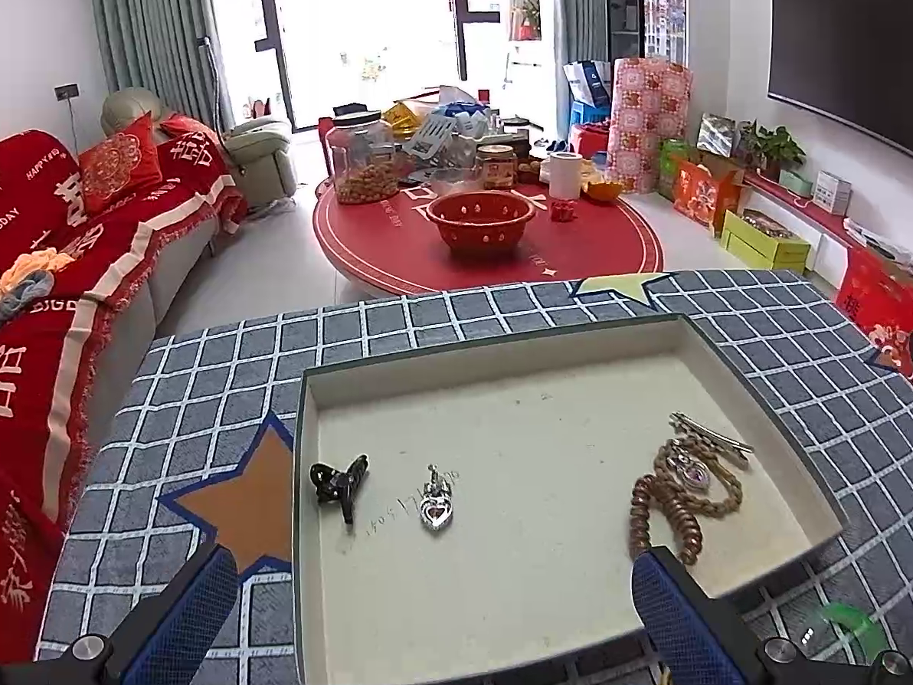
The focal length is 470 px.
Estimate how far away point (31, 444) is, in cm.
62.4
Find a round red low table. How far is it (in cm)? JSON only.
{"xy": [389, 255], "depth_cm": 78.2}
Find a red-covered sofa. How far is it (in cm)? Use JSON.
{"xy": [28, 429], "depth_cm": 62.5}
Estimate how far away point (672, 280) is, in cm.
43.1
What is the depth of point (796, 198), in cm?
146.8
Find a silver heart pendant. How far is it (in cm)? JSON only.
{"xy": [439, 500], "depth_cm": 25.8}
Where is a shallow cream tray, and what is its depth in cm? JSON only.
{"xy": [503, 591], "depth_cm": 21.9}
